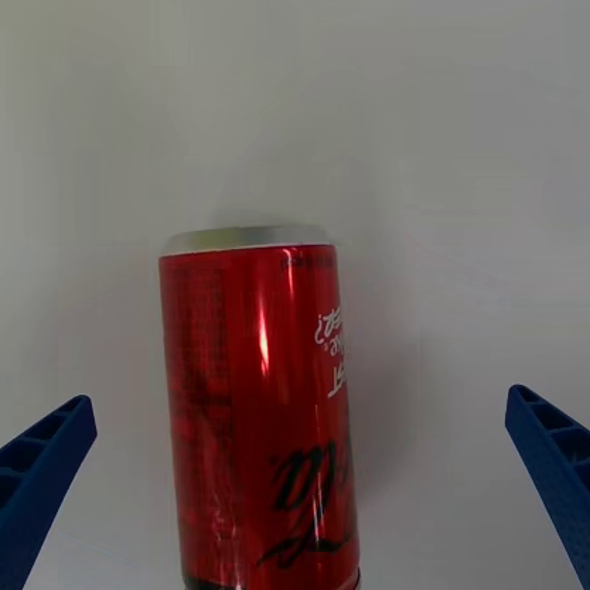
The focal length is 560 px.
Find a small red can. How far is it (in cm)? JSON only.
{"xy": [256, 429], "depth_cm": 14.2}
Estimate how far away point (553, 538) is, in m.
0.19
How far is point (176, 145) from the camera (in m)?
0.19
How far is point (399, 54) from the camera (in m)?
0.19
